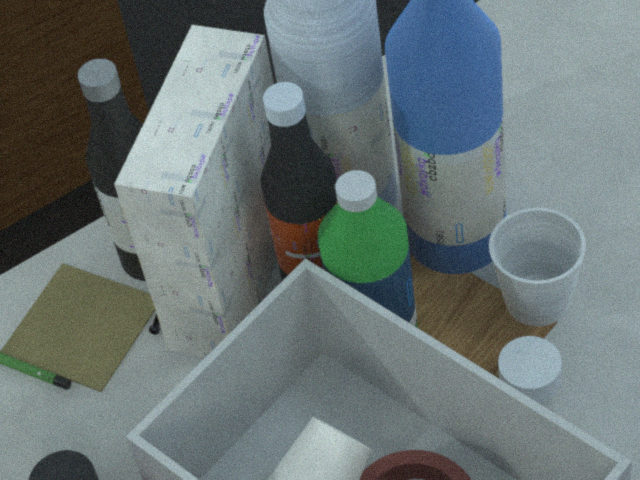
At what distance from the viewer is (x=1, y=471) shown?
4.291ft

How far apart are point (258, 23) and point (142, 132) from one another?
1.756 meters

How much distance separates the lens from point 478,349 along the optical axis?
1329 millimetres

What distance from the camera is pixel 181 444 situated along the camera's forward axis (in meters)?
1.228

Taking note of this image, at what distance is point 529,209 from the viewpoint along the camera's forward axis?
1.317 metres

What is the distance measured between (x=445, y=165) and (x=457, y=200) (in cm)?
4.5

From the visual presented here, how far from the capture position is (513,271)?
135.2 centimetres

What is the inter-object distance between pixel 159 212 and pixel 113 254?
24.2cm

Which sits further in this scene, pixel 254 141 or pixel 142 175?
pixel 254 141

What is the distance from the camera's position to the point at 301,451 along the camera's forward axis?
1.186m

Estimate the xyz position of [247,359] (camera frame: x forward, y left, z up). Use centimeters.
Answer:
(124.5, 5.6, -9.2)

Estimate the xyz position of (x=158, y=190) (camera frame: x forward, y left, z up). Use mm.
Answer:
(1182, 118, 36)

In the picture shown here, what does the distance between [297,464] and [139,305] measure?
27.5 cm

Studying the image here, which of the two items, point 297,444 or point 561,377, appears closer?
point 297,444

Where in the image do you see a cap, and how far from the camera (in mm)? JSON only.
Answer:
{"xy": [531, 367], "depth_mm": 1285}

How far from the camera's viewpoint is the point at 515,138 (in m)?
1.466

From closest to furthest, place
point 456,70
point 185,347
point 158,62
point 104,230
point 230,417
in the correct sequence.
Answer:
point 456,70, point 230,417, point 185,347, point 104,230, point 158,62

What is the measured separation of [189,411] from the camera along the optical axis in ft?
3.982
